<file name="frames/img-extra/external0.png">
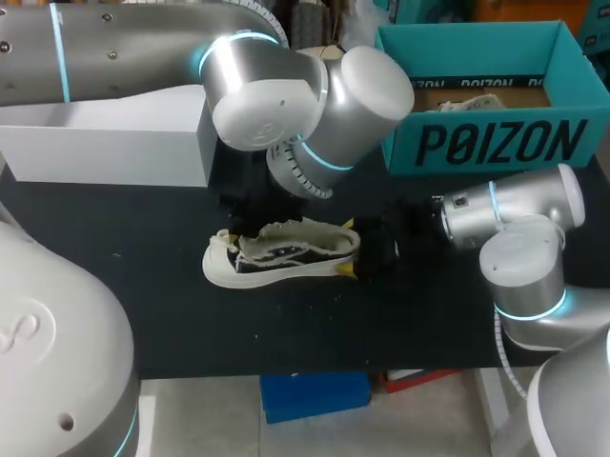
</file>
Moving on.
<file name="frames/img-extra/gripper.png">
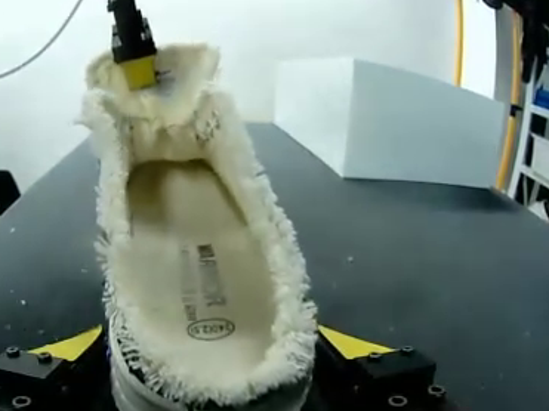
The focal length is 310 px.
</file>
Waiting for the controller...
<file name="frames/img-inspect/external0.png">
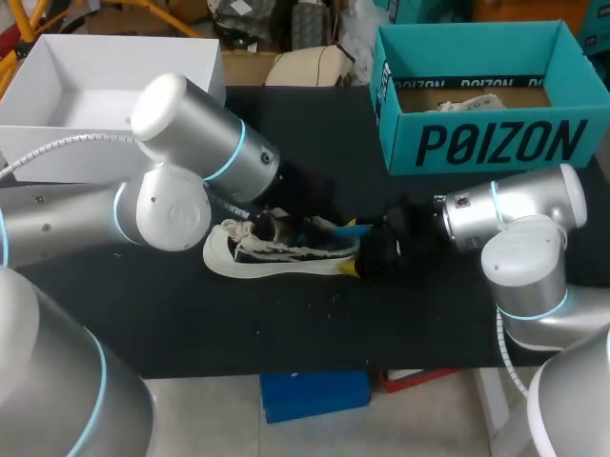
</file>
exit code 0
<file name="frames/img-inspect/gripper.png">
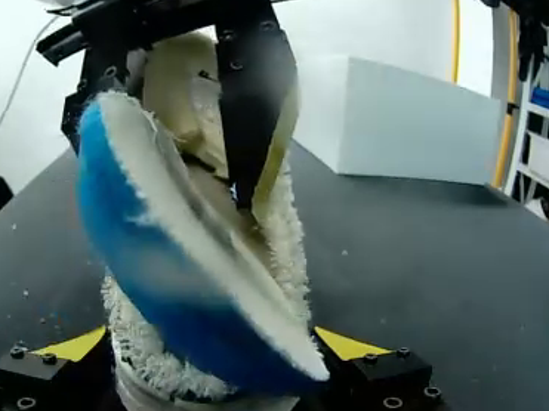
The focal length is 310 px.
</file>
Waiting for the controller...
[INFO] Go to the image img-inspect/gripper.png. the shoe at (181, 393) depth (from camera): 70 millimetres.
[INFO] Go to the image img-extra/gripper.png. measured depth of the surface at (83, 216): 221 millimetres.
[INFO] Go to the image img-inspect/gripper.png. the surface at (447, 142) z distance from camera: 390 millimetres.
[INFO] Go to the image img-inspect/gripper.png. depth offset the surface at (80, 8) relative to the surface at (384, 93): -254 millimetres.
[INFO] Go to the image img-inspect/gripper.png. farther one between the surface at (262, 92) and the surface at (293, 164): The surface at (293, 164).
